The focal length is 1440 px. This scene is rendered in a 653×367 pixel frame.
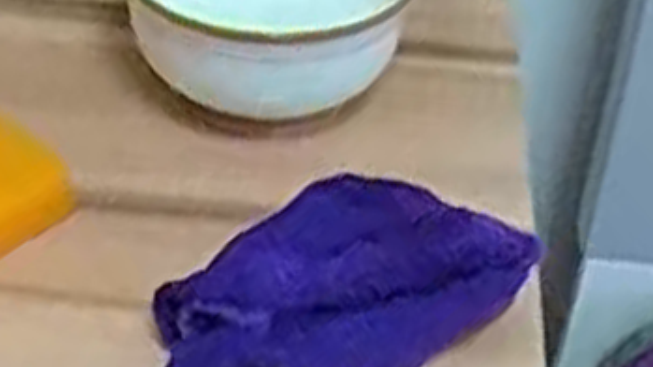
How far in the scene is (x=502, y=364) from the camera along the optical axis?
0.53 metres

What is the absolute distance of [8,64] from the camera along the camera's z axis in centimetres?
64.3

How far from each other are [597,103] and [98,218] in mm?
432

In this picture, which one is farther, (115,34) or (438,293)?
(115,34)

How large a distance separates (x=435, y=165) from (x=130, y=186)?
13.5 centimetres

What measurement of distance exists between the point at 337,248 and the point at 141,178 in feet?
0.41

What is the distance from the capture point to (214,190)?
60.7cm

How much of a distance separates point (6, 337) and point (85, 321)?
29 millimetres

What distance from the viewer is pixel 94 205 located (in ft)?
1.94

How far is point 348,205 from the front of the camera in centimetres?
51.6

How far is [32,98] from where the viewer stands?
2.064 ft

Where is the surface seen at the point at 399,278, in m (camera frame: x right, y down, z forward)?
(0.026, 0.033, 0.510)

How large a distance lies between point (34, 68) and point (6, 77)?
0.055 feet

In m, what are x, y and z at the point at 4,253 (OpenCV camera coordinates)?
(-0.126, 0.027, 0.559)

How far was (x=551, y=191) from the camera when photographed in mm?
1013

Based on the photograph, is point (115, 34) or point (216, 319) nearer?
point (216, 319)

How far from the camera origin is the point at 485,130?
65.3 cm

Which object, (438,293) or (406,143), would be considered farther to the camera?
(406,143)

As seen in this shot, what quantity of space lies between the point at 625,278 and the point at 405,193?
44.4 cm

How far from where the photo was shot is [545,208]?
1024mm

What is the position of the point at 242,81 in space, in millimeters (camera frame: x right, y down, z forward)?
(-35, -43, 600)
